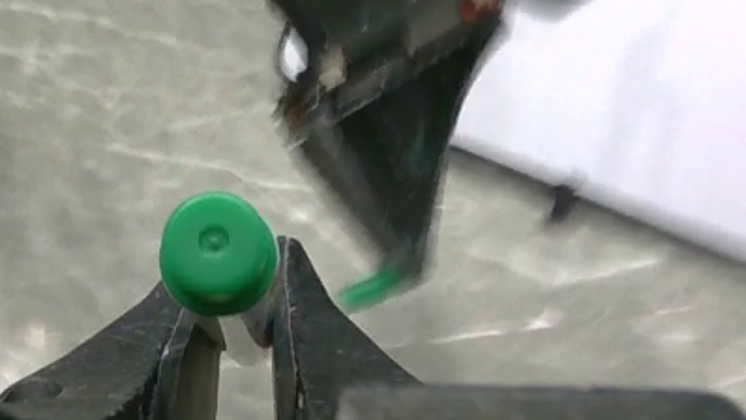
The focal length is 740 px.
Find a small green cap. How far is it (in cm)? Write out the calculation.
Position in the image: (218, 255)
Opposite edges: (219, 192), (219, 315)
Size in pixels = 315 - 192 = 123 px
Actual size ≈ 1.7 cm
Depth = focal length · actual size / size in pixels = 740 · 1.7 / 123 = 10.2 cm
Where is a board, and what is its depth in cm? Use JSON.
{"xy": [690, 96], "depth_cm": 53.7}
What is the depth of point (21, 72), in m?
0.644
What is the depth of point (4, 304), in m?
0.506
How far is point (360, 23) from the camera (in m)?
0.302
